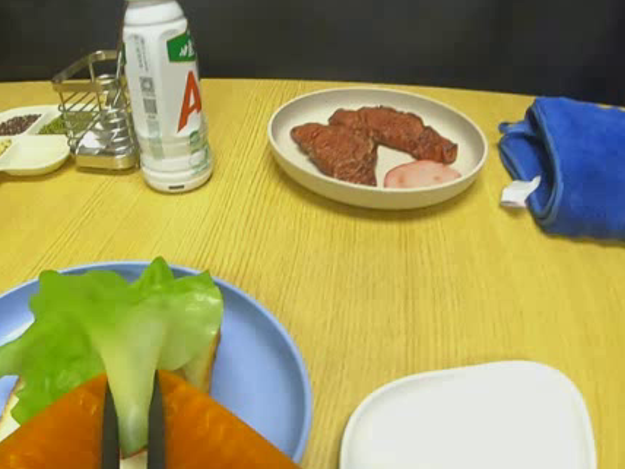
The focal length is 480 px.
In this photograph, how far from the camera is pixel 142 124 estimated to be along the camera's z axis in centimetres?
37.2

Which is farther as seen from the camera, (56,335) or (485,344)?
(485,344)

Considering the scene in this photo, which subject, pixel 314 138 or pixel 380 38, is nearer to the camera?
pixel 314 138

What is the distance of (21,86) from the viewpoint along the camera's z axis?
65.7 cm

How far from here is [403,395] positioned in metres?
0.245

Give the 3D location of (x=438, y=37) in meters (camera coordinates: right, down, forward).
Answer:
(0.216, -0.322, 0.657)

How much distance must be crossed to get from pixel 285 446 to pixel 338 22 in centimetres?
64.3

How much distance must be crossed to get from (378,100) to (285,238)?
10.19 inches

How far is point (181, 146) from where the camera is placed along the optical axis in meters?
0.384

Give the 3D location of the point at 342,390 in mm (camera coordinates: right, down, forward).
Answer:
(23, 98, 255)

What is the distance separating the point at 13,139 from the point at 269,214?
0.320 metres

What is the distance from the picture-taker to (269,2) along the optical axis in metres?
0.626

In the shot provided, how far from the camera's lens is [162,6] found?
0.315m

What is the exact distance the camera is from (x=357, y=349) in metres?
0.281

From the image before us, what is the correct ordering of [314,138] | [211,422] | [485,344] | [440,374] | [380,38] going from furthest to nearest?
[380,38] → [314,138] → [485,344] → [440,374] → [211,422]

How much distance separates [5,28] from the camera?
0.620 meters

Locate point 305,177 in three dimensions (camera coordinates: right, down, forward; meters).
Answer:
(-0.005, -0.053, 0.396)

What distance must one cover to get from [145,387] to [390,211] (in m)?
0.303

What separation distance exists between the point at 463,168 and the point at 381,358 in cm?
24.2

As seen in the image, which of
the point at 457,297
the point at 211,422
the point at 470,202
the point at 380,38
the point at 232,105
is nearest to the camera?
the point at 211,422

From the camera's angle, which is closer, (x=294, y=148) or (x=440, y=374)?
(x=440, y=374)

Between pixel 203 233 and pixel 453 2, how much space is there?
1.823ft

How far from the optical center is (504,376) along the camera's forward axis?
255mm
